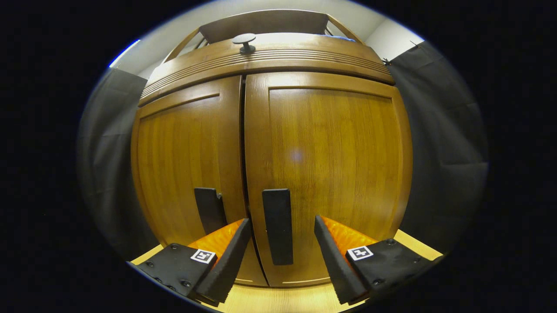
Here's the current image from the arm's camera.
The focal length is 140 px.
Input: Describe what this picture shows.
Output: A fisheye view shows a gripper with two black and orange fingers in front of a brown wooden cabinet with two doors and dark handles, with dark fabric on both sides.
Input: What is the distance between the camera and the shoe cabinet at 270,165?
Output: Roughly 17.5 cm from the viewpoint.
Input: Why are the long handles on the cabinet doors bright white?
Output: They aren't white; they're black or dark grey.
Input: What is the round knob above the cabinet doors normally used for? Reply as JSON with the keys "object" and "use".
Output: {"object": "round knob", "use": "gripping to pull something open, such as a drawer"}
